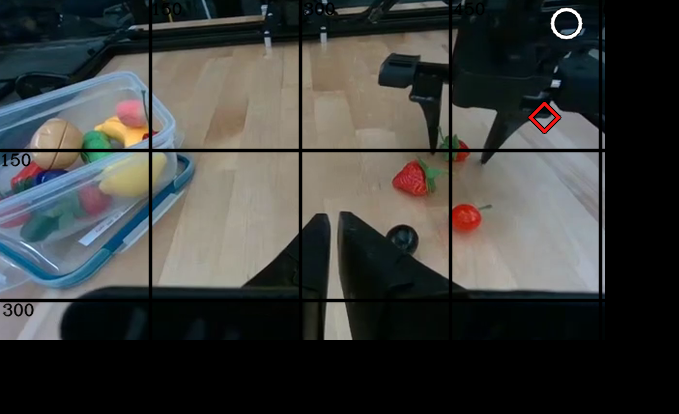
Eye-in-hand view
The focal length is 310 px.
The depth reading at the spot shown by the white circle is 59.0 centimeters.
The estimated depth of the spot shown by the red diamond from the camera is 26.0 centimeters.
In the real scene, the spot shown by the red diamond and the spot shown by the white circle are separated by 50.3 centimeters, point to point.
